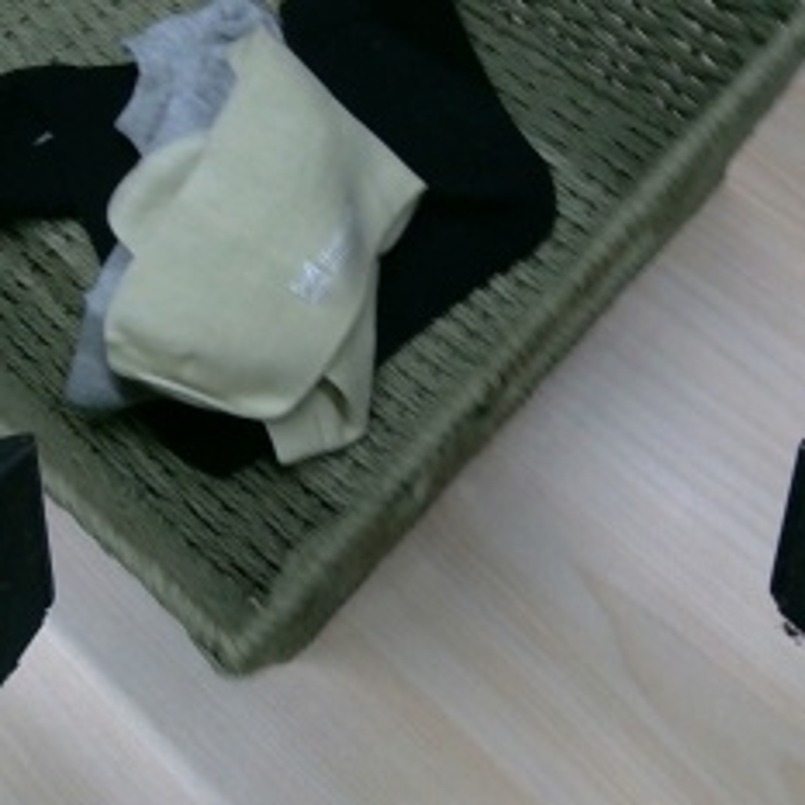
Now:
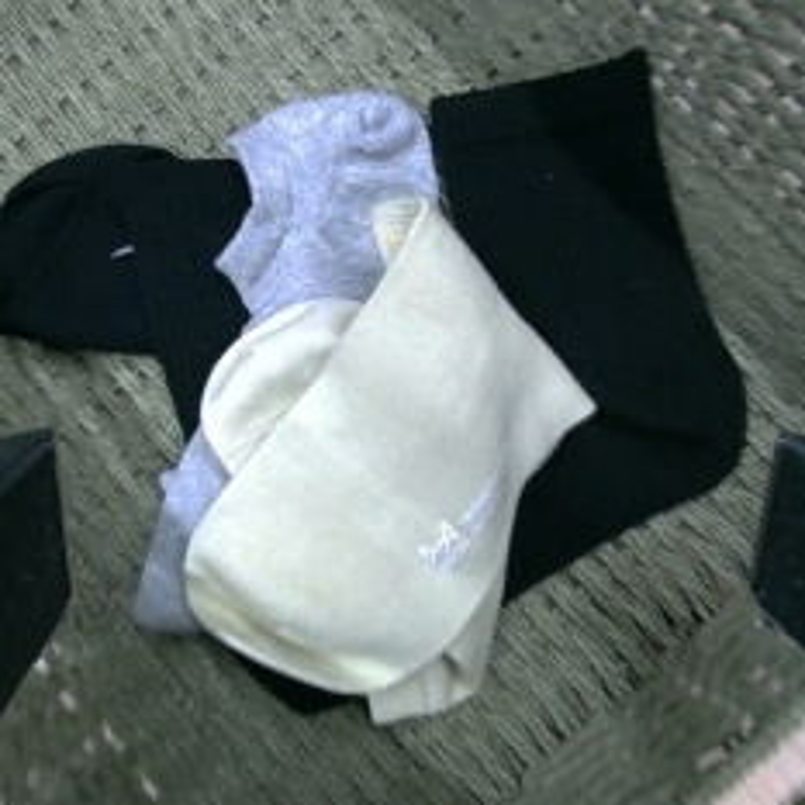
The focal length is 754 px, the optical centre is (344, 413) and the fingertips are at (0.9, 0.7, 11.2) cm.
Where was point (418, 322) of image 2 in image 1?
[266, 111]
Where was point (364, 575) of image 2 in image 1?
[248, 311]
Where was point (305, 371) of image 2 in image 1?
[187, 169]
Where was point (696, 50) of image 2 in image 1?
out of view
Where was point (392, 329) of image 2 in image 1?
[246, 119]
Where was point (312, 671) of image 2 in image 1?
[216, 399]
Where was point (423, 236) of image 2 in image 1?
[262, 48]
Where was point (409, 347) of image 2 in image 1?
[261, 130]
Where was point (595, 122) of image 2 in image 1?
[407, 4]
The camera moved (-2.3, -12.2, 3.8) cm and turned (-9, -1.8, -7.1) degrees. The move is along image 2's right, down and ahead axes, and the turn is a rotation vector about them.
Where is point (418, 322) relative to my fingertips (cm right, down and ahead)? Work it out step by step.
Same point in image 1: (266, 111)
Lens distortion: small
Corrected for the turn = (266, 111) rotated by (9, 1.8, 7.1) degrees = (333, -43)
Shift in y = -43 - 322 = -365 px
Pixels from centre = -43 - 413 = -456 px
Depth = (focal length * move down - pixels from centre * move ahead) / shift = (754 * (-12.2) - (-456) * 3.8) / (-365) = (-9198.8 - (-1732.8)) / (-365) = -7466 / (-365) = 20.5 cm
Right of the camera = (x - centre x) * depth / focal length = (418 - 344) * 20.5 / 754 = 2.0 cm
Down from the camera = (y - centre y) * depth / focal length = (322 - 413) * 20.5 / 754 = -2.5 cm
From the fingertips = (right, down, depth) - fingertips = (2.0, -2.5, 20.5) - (0.9, 0.7, 11.2) = (1.1, -3.2, 9.3) cm
Between the fingers? no
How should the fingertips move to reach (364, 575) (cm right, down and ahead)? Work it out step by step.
Same point in image 1: (248, 311)
Lens distortion: small
Corrected for the turn = (248, 311) rotated by (9, 1.8, 7.1) degrees = (290, 177)
Shift in y = 177 - 575 = -398 px
Pixels from centre = 177 - 413 = -236 px
Depth = (focal length * move down - pixels from centre * move ahead) / shift = (754 * (-12.2) - (-236) * 3.8) / (-398) = (-9198.8 - (-896.8)) / (-398) = -8302 / (-398) = 20.9 cm
Right of the camera = (x - centre x) * depth / focal length = (364 - 344) * 20.9 / 754 = 0.6 cm
Down from the camera = (y - centre y) * depth / focal length = (575 - 413) * 20.9 / 754 = 4.5 cm
From the fingertips = (right, down, depth) - fingertips = (0.6, 4.5, 20.9) - (0.9, 0.7, 11.2) = (-0.3, 3.8, 9.7) cm
Between the fingers? no
